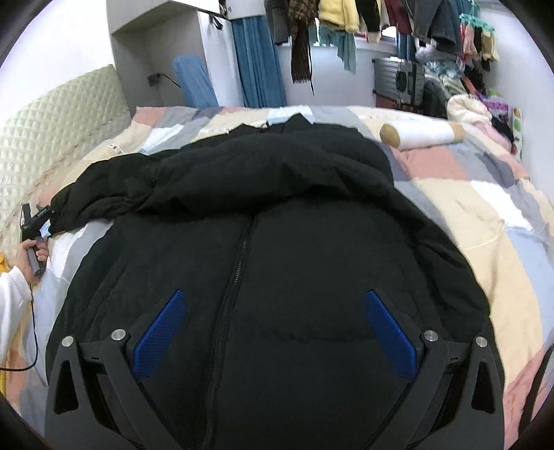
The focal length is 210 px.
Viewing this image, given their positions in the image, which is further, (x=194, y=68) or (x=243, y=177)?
(x=194, y=68)

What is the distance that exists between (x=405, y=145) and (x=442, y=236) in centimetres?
33.7

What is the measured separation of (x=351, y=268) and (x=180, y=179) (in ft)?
0.784

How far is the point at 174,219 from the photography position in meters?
0.289

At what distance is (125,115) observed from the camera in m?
0.892

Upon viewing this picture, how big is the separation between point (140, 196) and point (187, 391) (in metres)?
0.308

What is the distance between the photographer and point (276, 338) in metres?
0.155

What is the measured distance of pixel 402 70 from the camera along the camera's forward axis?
112.2 centimetres

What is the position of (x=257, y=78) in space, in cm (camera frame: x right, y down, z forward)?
(-17.2, -146.4, 170.8)

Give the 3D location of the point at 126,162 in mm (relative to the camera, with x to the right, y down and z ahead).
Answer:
(-352, -155, 400)

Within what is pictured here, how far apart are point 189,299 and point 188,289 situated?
1.4 centimetres

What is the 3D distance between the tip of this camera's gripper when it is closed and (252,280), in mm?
75

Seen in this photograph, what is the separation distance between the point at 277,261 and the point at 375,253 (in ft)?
0.344

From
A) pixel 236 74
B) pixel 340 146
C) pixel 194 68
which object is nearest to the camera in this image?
pixel 340 146

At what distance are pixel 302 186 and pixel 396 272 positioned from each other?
147 millimetres

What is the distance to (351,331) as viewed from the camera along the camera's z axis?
153 mm

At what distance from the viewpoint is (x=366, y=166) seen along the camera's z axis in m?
0.263

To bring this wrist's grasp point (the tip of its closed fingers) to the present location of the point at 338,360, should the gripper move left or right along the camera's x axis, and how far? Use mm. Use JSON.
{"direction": "right", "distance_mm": 48}

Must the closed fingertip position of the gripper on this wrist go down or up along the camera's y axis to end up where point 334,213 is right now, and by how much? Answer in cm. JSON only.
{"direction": "up", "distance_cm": 5.4}

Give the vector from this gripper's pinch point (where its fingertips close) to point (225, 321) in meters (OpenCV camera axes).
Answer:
(-0.044, 0.045, 0.041)

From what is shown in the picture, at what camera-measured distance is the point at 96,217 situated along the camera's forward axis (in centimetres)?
36.8

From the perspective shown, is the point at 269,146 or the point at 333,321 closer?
the point at 333,321

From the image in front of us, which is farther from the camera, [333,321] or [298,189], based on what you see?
[298,189]

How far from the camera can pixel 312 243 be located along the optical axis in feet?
0.735

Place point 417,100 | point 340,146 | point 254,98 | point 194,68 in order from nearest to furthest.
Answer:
1. point 340,146
2. point 194,68
3. point 417,100
4. point 254,98

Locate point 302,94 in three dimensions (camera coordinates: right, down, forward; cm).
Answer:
(29.5, -140.5, 191.0)

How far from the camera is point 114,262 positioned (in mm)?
251
